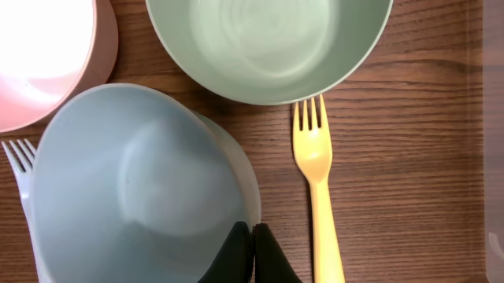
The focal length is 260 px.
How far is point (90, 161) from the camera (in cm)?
12.5
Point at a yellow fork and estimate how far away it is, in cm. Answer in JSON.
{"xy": [310, 140], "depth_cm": 17.0}
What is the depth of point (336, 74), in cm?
13.4
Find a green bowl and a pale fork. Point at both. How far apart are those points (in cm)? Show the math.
Green bowl: at (268, 51), depth ≈ 16.7 cm
Pale fork: at (25, 156), depth ≈ 17.5 cm
Gap across the image ≈ 18.1 cm
Depth gap = 17.5 - 16.7 = 0.8 cm
Total distance = sqrt(gap across the image^2 + depth gap^2) = sqrt(18.1^2 + 0.8^2) = 18.1 cm
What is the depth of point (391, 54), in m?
0.169
